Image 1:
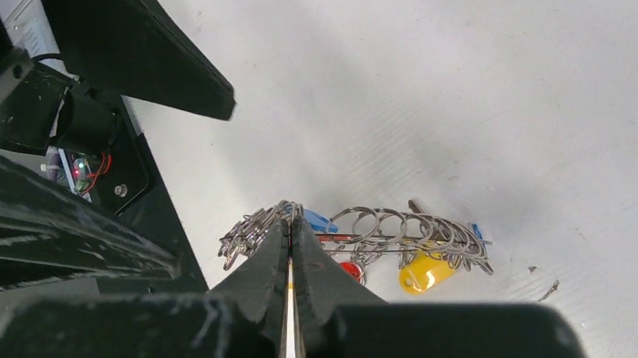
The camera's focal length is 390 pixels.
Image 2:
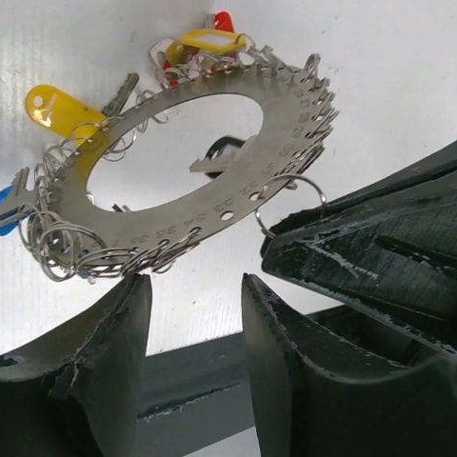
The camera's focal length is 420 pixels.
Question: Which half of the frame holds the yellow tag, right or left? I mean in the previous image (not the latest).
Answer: right

